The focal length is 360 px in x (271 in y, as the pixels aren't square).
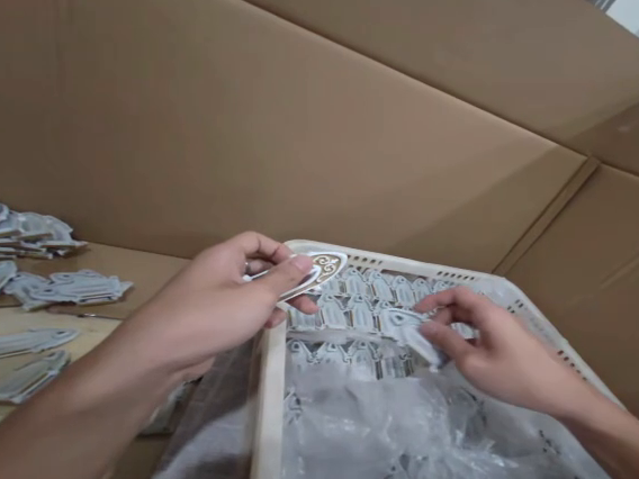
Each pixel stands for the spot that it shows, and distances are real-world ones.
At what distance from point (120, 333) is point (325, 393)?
0.214 meters

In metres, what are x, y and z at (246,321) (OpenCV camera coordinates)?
(-0.037, 0.058, 0.195)

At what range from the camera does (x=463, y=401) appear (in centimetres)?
32.1

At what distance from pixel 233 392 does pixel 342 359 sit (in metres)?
0.134

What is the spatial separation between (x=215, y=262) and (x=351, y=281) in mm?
314

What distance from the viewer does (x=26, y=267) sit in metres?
0.552

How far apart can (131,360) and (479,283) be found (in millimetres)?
551

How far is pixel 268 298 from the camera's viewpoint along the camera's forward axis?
8.21 inches

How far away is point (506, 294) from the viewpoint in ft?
1.851

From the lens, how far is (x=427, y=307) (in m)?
0.295

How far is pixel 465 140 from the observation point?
544mm

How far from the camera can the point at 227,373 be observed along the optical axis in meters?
0.422

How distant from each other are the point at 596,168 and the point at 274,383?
64.1 cm

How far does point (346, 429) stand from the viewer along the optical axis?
248 mm

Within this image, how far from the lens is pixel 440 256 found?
2.218 ft

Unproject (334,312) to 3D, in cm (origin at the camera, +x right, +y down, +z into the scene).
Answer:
(1.9, 12.1, 43.6)

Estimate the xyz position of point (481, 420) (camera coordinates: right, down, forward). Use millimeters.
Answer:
(174, 262, 336)

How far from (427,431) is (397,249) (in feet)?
1.526
